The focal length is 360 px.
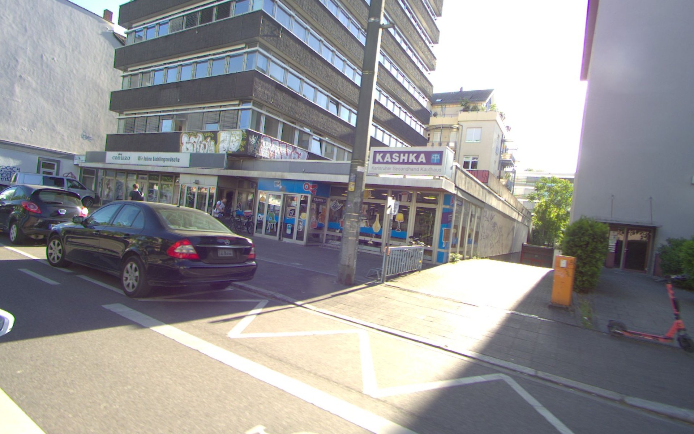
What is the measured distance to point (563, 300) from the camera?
8086 millimetres

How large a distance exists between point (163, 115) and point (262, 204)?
11.3m

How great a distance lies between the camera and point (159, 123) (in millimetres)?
23433

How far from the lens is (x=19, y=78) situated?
1052 inches

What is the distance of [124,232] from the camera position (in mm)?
6071

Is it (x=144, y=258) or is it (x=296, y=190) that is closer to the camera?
(x=144, y=258)

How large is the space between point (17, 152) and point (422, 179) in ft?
103

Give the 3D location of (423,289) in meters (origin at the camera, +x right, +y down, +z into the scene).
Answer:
(1.96, 1.59, 9.36)

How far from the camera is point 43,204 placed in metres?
9.14

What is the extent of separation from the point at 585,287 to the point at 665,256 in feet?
28.3

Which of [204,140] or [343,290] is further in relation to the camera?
[204,140]

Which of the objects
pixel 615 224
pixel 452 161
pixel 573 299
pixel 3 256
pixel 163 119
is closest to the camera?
pixel 3 256

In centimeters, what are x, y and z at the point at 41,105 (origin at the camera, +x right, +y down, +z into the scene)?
(-2411, -918, 2798)

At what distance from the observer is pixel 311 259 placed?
12897 mm

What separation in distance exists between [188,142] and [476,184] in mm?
16357

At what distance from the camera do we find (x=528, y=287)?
449 inches

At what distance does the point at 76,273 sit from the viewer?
283 inches

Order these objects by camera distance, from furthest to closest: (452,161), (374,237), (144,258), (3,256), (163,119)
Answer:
(163,119) > (374,237) > (452,161) > (3,256) > (144,258)

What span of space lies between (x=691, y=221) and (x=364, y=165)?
18.2 m

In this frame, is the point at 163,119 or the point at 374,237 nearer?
the point at 374,237

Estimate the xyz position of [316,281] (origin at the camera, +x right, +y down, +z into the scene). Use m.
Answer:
(-0.81, 1.33, 8.94)

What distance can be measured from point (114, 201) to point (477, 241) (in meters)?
25.7

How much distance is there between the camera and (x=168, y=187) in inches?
940
